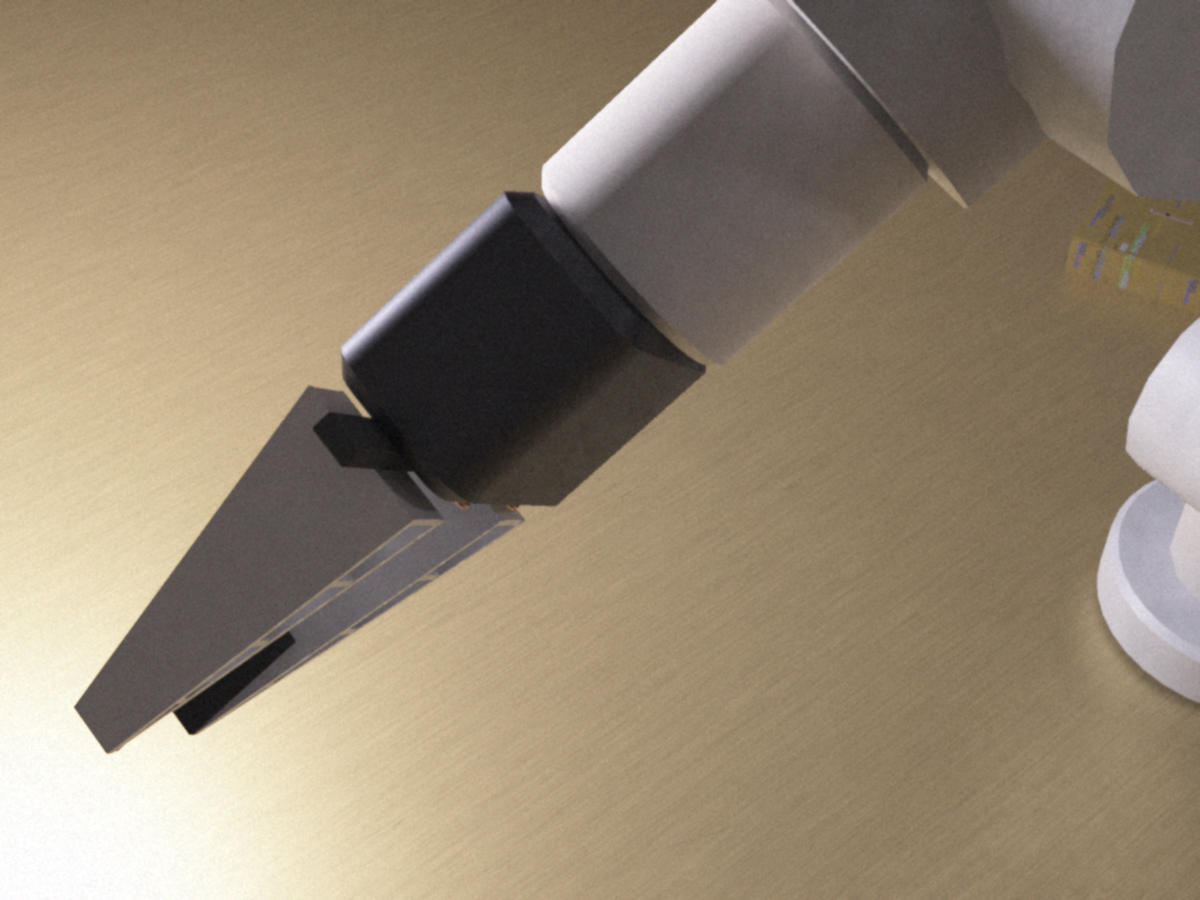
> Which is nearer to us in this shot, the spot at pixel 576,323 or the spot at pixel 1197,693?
The spot at pixel 576,323.
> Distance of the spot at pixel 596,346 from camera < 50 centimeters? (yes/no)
Yes.
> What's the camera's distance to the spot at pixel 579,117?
121.4 centimeters.
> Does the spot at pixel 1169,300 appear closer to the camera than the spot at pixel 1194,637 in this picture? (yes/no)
No.
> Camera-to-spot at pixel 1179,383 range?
82.0 centimeters.
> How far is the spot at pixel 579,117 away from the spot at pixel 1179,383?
52.0 centimeters.
